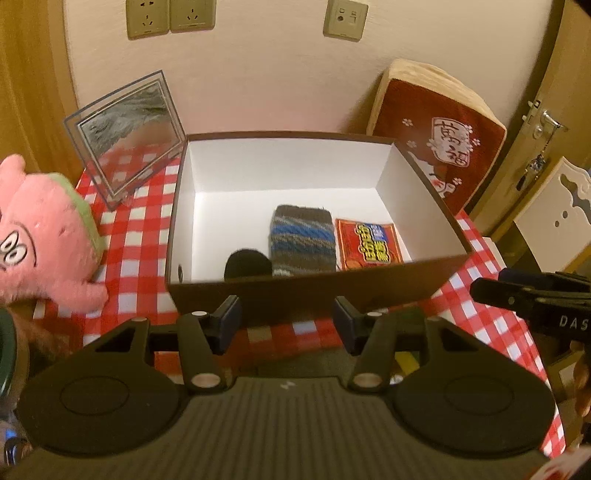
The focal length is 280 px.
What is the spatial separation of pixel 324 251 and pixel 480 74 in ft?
2.318

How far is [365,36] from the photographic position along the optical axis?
1.485 ft

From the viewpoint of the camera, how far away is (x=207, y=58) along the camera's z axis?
0.440m

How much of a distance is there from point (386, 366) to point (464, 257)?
286 millimetres

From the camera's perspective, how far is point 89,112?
1.029 ft

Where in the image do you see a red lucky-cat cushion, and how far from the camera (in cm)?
(439, 136), 39.5 cm

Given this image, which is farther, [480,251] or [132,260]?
[480,251]

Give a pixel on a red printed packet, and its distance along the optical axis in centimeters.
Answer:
(369, 245), 41.7 centimeters

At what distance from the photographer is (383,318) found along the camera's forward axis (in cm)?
9.6

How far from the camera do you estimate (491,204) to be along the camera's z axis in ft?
2.767

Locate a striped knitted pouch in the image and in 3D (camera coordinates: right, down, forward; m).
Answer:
(303, 242), at (0.024, 0.011, 0.385)

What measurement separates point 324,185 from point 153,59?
417 millimetres

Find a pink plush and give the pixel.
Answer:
(40, 236)

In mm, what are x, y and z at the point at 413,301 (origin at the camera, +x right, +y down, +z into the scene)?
(183, 96, 357)

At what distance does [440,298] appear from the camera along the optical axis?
0.373m

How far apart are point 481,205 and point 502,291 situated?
0.965 meters

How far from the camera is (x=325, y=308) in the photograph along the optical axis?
30.5 cm

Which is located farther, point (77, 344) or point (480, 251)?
point (480, 251)

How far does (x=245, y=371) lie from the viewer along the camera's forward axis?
282mm

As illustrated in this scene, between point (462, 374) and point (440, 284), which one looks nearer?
point (462, 374)

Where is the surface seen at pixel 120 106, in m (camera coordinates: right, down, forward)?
(-0.276, -0.213, 0.363)
